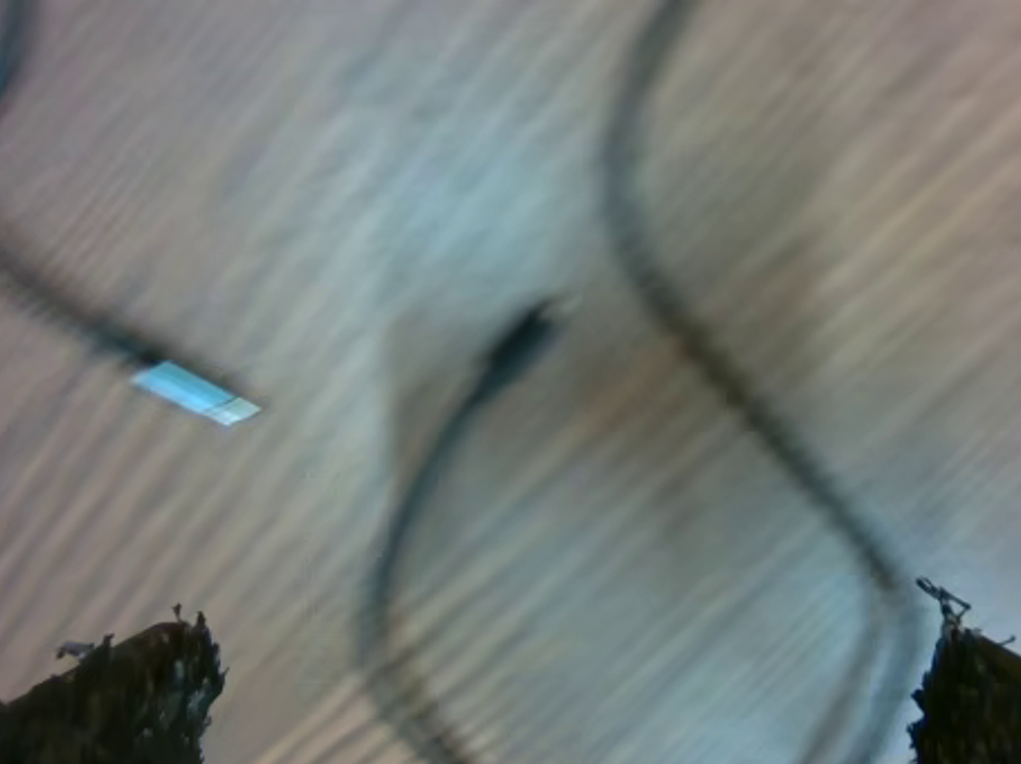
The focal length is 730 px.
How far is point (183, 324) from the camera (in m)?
0.204
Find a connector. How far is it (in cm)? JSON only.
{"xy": [165, 380], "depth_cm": 20.6}
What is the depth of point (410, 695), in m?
0.221
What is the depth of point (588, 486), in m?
0.211
